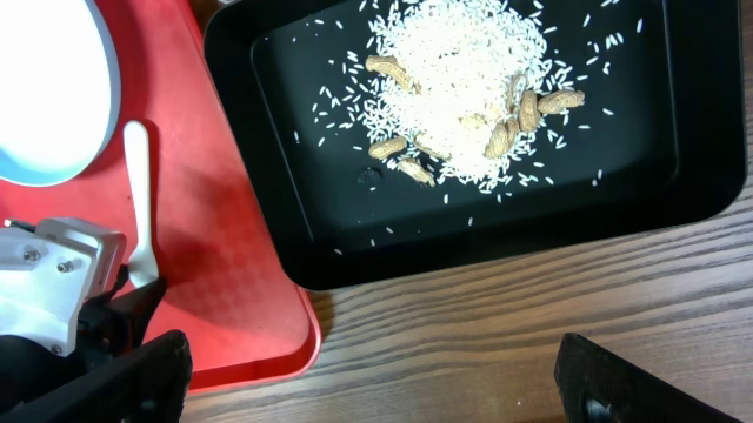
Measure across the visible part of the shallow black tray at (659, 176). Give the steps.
Physical size ~ 28.1 cm
Opposite edges: (238, 145), (742, 145)
Apparent size = 742 - 238 = 504 px
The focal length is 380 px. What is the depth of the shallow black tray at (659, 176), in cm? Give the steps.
Depth = focal length * physical size / apparent size = 380 * 28.1 / 504 = 21.2 cm
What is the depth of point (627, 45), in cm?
21.8
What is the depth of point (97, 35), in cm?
25.7
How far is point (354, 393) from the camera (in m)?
0.328
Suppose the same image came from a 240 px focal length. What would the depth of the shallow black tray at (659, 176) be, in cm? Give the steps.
Depth = focal length * physical size / apparent size = 240 * 28.1 / 504 = 13.4 cm
